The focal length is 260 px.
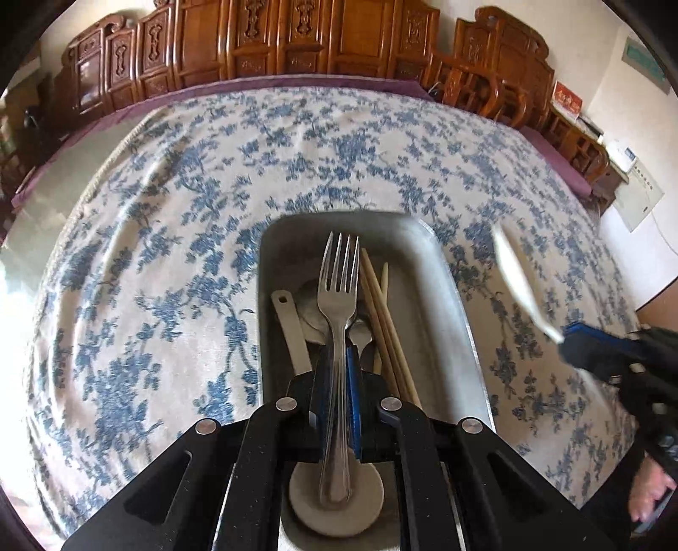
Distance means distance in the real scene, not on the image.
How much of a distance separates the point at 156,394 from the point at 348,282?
0.165 m

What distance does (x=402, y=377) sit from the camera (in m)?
0.164

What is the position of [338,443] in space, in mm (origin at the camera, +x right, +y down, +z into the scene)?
(0, 82, 109)

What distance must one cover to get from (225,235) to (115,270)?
0.128m

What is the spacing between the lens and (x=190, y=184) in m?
0.259

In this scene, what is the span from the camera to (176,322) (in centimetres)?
17.6

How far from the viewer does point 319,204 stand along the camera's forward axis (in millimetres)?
258

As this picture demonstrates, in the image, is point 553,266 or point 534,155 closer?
point 553,266

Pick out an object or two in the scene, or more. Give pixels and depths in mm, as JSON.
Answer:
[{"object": "fork", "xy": [337, 305], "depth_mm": 147}, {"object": "tray", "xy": [449, 297], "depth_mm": 160}]

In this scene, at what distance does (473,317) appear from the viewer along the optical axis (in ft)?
0.683

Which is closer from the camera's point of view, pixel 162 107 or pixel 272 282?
pixel 272 282

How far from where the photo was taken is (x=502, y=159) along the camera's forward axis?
15.83 inches

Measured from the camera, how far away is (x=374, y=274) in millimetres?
203

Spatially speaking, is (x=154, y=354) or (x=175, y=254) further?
(x=175, y=254)

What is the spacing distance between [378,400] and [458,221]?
0.821ft

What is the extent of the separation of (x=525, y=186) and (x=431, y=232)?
1.143 ft

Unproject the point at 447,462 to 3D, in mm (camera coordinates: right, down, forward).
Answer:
(34, 58, 61)

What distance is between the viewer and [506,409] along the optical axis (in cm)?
16.4
